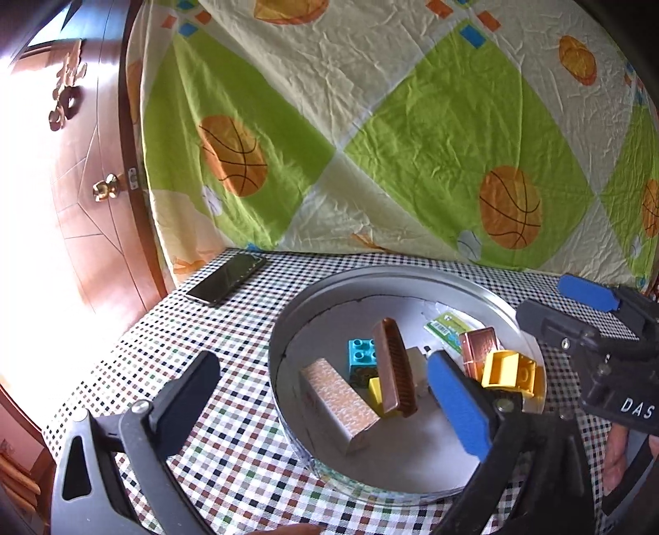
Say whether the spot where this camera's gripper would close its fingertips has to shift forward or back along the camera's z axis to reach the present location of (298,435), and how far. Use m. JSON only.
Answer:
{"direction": "forward", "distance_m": 0.051}

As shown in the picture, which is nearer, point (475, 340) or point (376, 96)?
point (475, 340)

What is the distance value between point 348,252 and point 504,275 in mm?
324

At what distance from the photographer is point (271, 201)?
438 mm

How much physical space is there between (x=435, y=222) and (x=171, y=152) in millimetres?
551

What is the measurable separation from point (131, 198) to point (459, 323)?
2.255 feet

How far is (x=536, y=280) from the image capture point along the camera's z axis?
380mm

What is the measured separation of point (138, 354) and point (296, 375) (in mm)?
224

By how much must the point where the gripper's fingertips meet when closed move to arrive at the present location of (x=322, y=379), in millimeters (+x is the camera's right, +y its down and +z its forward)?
(1, 44, 61)

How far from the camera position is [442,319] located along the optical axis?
0.266 m

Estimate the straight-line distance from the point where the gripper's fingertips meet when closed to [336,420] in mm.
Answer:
74

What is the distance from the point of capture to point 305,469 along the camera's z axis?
0.531 feet

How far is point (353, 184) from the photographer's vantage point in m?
0.412

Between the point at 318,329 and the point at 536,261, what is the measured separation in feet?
1.551

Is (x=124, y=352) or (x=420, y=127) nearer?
(x=124, y=352)

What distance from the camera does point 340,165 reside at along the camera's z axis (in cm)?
39.9

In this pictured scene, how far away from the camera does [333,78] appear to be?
0.298 metres

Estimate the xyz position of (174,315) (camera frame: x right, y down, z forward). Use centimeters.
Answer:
(-22.7, 5.2, 33.9)

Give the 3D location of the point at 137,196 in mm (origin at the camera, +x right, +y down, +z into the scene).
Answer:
(-440, -203, 455)

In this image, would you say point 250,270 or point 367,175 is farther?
point 250,270

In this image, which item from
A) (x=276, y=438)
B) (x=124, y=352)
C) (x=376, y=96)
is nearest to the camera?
(x=276, y=438)

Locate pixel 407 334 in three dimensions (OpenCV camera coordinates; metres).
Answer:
(0.103, 0.064, 0.289)

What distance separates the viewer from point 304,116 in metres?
0.356

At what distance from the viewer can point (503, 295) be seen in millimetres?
349

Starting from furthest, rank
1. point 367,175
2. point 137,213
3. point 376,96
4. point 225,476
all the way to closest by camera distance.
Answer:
point 137,213 → point 367,175 → point 376,96 → point 225,476

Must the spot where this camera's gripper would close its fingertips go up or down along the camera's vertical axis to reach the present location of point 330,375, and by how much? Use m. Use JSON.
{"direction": "down", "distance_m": 0.042}

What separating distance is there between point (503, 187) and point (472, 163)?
0.073m
